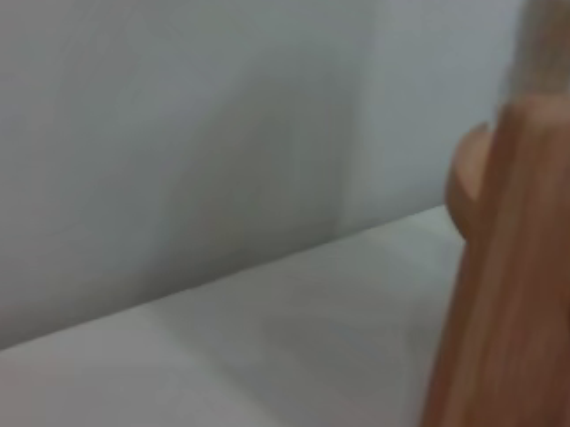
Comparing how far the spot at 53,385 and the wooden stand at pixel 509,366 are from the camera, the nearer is the wooden stand at pixel 509,366.
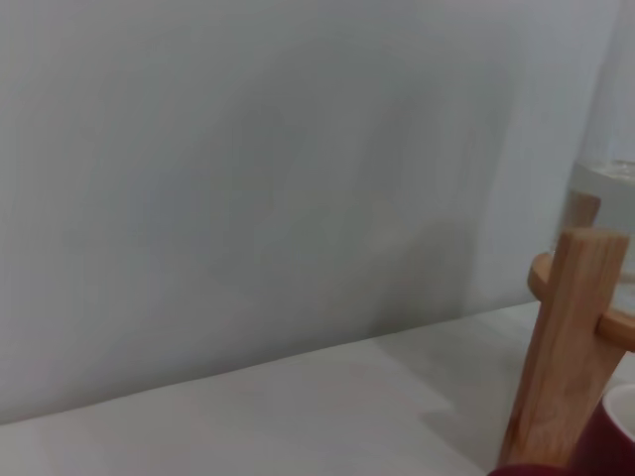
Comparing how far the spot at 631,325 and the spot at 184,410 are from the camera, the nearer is the spot at 631,325.
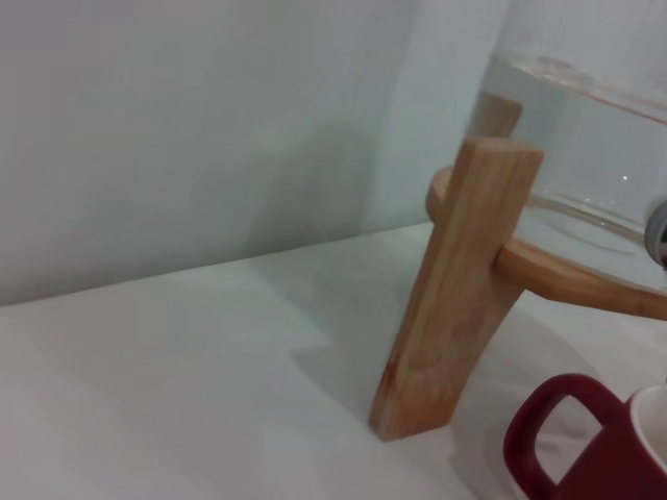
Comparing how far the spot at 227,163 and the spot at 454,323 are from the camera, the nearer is the spot at 454,323.
